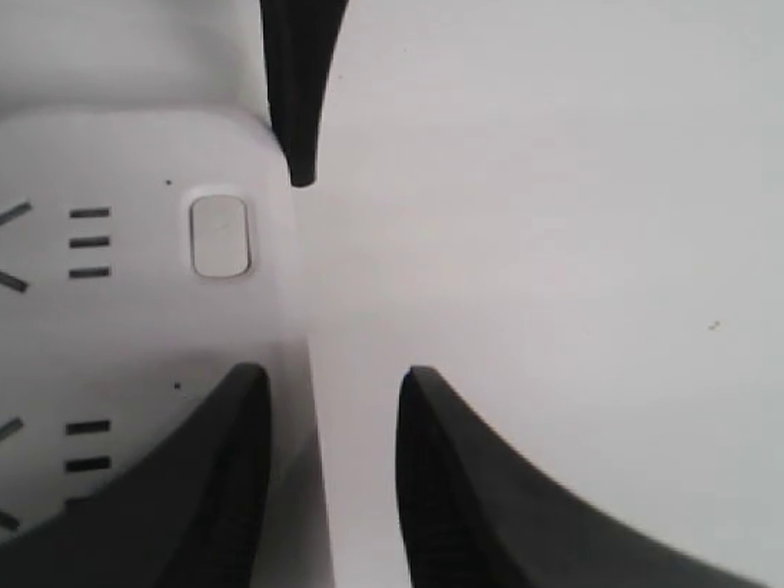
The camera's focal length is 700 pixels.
The arm's lateral step to align the jaws with the strip at x=16, y=425 is five centimetres to the left.
The range from the camera to the strip at x=16, y=425 is twelve centimetres.
